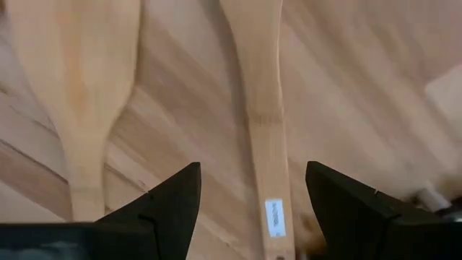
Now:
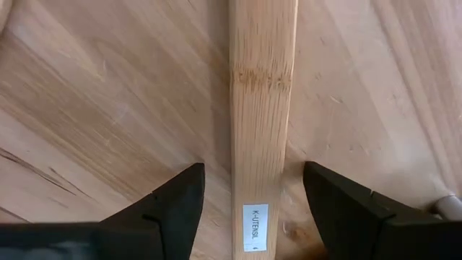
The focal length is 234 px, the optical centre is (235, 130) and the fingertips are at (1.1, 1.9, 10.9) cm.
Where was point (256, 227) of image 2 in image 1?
[276, 217]
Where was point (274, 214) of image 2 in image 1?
[288, 207]
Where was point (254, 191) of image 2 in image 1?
[271, 190]
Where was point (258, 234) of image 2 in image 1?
[278, 223]
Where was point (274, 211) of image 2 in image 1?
[287, 205]
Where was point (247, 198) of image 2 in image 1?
[267, 195]
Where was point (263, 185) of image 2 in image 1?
[277, 184]
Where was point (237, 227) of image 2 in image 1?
[263, 218]
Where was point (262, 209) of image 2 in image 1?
[278, 204]
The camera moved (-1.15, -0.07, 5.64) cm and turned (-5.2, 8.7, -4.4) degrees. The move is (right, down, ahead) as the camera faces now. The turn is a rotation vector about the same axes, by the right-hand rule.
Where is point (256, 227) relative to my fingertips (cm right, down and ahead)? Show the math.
Same point in image 1: (276, 217)
Lens distortion: small
Corrected for the turn = (276, 217) rotated by (5.2, -8.7, 4.4) degrees = (234, 194)
Disparity in y = 194 - 227 = -33 px
Pixels from centre = 194 - 130 = 64 px
Depth = (focal length * move down - pixels from centre * move ahead) / disparity = (234 * (-0.07) - 64 * 5.64) / (-33) = (-16.38 - 360.96) / (-33) = -377.34 / (-33) = 11.4 cm
Right of the camera = (x - centre x) * depth / focal length = (256 - 235) * 11.4 / 234 = 1.0 cm
Down from the camera = (y - centre y) * depth / focal length = (227 - 130) * 11.4 / 234 = 4.7 cm
From the fingertips = (right, down, depth) - fingertips = (1.0, 4.7, 11.4) - (1.1, 1.9, 10.9) = (-0.1, 2.8, 0.5) cm
Would the fingertips close on that exact spot? no
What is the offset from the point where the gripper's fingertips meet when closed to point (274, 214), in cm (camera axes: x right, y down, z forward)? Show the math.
Same point in image 1: (288, 207)
Lens distortion: small
Corrected for the turn = (288, 207) rotated by (5.2, -8.7, 4.4) degrees = (246, 185)
Disparity in y = 185 - 214 = -29 px
Pixels from centre = 185 - 130 = 55 px
Depth = (focal length * move down - pixels from centre * move ahead) / disparity = (234 * (-0.07) - 55 * 5.64) / (-29) = (-16.38 - 310.2) / (-29) = -326.58 / (-29) = 11.3 cm
Right of the camera = (x - centre x) * depth / focal length = (274 - 235) * 11.3 / 234 = 1.9 cm
Down from the camera = (y - centre y) * depth / focal length = (214 - 130) * 11.3 / 234 = 4.1 cm
From the fingertips = (right, down, depth) - fingertips = (1.9, 4.1, 11.3) - (1.1, 1.9, 10.9) = (0.8, 2.2, 0.4) cm
Would the fingertips close on that exact spot? no
